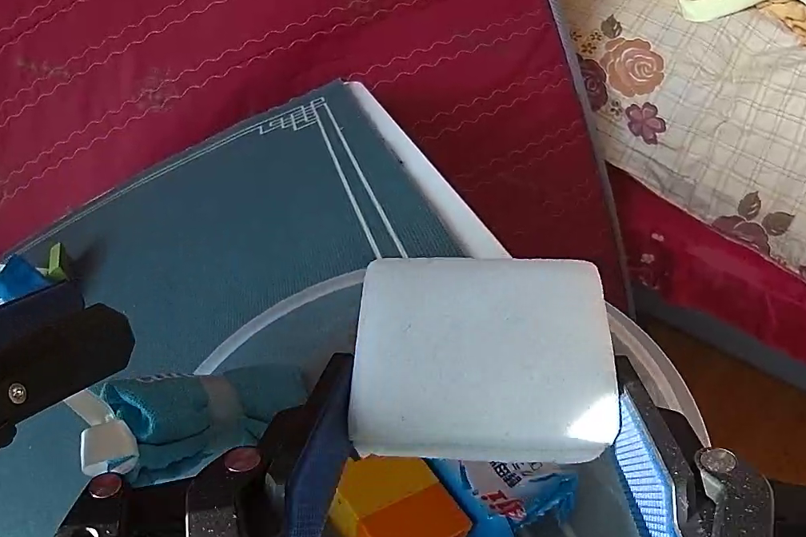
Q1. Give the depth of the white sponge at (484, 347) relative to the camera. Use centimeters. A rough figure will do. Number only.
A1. 11

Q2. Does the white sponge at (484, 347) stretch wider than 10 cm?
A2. No.

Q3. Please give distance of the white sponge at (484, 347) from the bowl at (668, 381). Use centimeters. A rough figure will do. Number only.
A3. 9

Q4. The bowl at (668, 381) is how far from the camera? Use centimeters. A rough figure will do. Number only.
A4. 16

